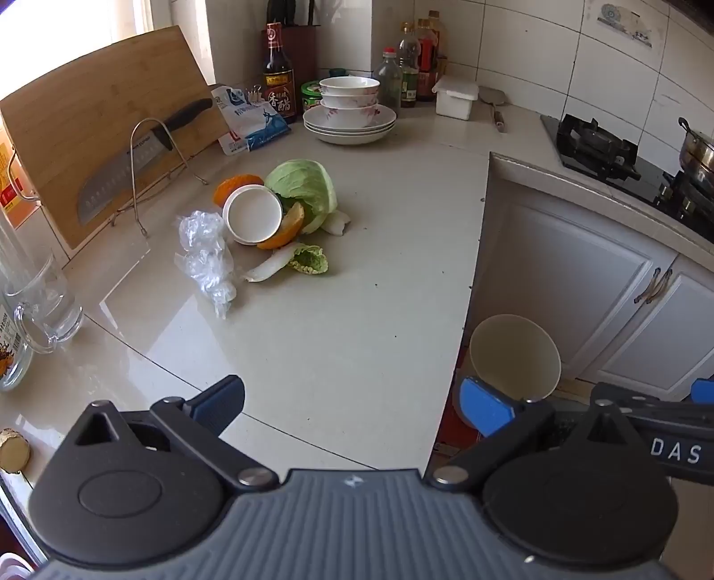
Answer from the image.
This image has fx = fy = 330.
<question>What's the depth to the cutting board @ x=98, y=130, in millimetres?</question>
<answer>313 mm.</answer>
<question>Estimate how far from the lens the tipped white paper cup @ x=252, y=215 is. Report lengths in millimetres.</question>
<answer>303 mm.</answer>
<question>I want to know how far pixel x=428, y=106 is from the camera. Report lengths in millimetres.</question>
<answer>782 mm.</answer>
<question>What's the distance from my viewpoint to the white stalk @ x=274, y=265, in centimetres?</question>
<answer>34.8 cm.</answer>
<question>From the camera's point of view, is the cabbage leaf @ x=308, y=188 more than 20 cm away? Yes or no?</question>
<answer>Yes.</answer>
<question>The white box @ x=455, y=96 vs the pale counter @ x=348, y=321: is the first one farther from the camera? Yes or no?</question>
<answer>Yes.</answer>
